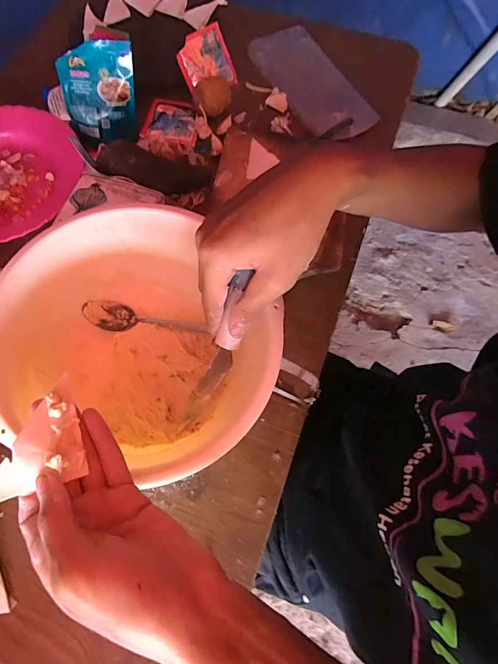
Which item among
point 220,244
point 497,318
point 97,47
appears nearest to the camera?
point 220,244

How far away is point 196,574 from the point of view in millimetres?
188

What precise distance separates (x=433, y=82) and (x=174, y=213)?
1.57m

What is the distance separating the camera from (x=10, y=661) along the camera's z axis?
0.863 feet

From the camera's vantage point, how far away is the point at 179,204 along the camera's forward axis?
44.9cm

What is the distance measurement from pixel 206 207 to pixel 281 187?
22.5 centimetres

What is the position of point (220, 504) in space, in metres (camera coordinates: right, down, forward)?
(-0.033, 0.160, 0.340)

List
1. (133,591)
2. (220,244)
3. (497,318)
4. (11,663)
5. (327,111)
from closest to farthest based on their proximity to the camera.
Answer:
1. (133,591)
2. (220,244)
3. (11,663)
4. (327,111)
5. (497,318)

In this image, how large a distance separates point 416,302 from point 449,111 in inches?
31.48

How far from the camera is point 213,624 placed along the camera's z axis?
17.9 centimetres

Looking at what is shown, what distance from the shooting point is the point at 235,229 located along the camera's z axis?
236mm

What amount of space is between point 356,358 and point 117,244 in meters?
1.03

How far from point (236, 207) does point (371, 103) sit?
0.45 meters

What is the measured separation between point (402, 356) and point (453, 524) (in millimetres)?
1112

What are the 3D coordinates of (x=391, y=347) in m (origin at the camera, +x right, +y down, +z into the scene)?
(0.431, 0.050, 1.290)

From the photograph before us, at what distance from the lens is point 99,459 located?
0.724ft

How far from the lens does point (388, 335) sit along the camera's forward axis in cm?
130.7

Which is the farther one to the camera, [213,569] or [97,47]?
[97,47]

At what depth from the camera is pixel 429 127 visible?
1.51 meters

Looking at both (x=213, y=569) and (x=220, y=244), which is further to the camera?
(x=220, y=244)

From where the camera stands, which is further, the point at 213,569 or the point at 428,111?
the point at 428,111

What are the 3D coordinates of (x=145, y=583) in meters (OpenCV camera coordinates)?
(-0.052, 0.119, 0.165)

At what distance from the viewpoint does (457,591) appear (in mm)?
210
